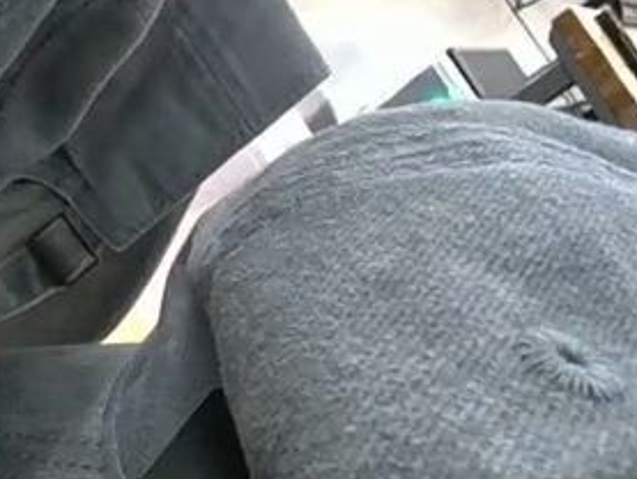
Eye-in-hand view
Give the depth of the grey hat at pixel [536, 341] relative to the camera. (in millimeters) 78
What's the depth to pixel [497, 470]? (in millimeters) 68
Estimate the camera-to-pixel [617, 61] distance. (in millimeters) 1664
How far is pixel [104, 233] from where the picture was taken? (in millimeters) 224
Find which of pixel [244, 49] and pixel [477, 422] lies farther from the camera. pixel [244, 49]
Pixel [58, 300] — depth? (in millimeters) 234
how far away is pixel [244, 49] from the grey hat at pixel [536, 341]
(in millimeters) 183
